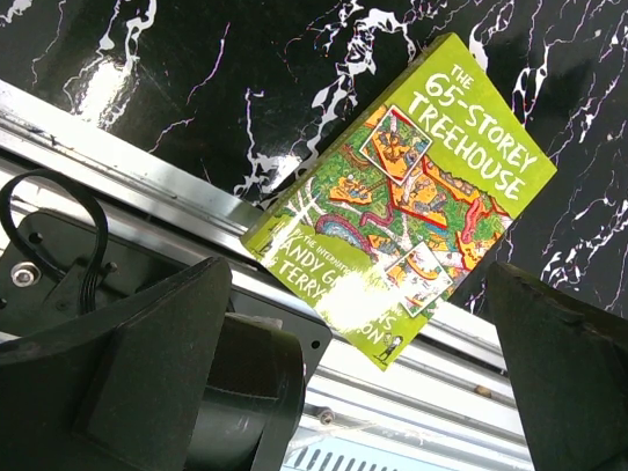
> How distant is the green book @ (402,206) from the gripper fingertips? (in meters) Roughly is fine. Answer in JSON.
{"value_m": 0.16}
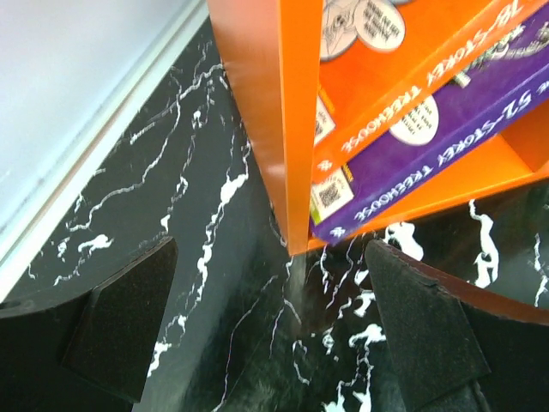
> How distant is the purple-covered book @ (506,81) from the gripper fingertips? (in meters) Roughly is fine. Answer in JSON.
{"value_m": 0.13}
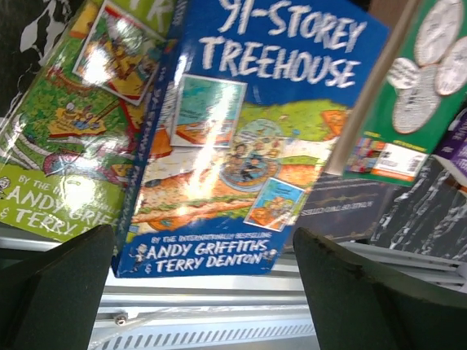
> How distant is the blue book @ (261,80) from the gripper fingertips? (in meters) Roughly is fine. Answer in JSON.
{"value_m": 0.09}
